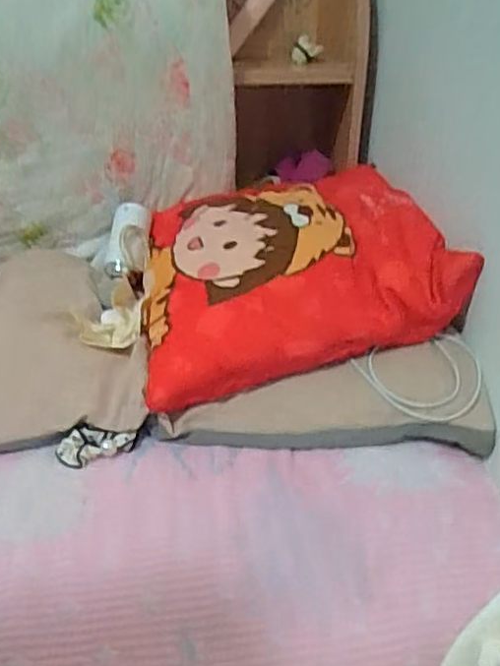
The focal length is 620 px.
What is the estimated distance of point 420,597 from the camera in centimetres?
48.6

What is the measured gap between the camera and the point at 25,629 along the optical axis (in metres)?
0.467

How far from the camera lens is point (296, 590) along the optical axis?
1.600 feet

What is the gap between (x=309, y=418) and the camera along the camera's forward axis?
657mm

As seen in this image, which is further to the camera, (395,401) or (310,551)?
(395,401)

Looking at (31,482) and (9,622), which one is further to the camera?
(31,482)

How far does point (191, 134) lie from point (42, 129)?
197 millimetres

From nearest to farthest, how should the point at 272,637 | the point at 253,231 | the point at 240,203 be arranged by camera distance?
1. the point at 272,637
2. the point at 253,231
3. the point at 240,203

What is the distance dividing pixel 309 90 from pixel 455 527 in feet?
2.168

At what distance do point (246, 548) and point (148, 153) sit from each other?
59.4cm

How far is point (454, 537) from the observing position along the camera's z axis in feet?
1.779

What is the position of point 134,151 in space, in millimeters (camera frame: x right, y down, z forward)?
(-160, -243, 907)

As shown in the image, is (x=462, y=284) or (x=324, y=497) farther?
(x=462, y=284)

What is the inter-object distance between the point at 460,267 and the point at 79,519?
1.542ft

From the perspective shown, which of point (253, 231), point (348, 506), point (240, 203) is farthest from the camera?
point (240, 203)

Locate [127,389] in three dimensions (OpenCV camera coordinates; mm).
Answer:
(-134, 65, 675)

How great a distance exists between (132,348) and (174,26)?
0.415 m

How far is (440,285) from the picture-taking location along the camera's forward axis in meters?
0.667

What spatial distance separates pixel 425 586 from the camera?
496 mm

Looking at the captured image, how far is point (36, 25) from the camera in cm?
82.4

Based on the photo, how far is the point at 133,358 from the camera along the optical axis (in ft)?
2.311

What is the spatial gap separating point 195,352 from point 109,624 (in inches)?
11.33

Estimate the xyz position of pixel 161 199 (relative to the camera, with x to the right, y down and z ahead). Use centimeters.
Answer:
(-12.9, -18.9, 94.9)
